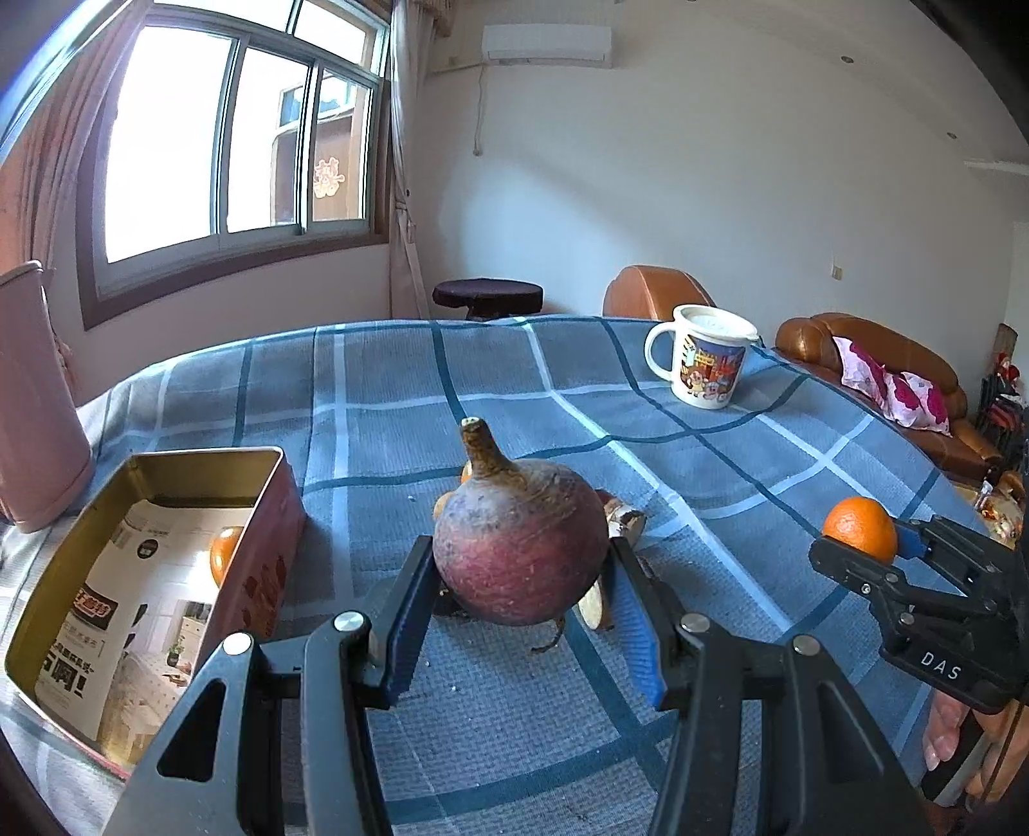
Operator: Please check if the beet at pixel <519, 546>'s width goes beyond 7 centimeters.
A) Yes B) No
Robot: B) No
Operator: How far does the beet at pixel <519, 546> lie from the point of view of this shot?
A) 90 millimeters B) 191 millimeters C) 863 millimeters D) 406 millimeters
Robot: A) 90 millimeters
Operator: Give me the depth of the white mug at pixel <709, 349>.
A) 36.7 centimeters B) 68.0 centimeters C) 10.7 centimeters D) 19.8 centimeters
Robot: A) 36.7 centimeters
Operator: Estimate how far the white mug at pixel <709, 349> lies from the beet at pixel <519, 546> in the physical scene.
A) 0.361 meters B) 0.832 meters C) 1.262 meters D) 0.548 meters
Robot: A) 0.361 meters
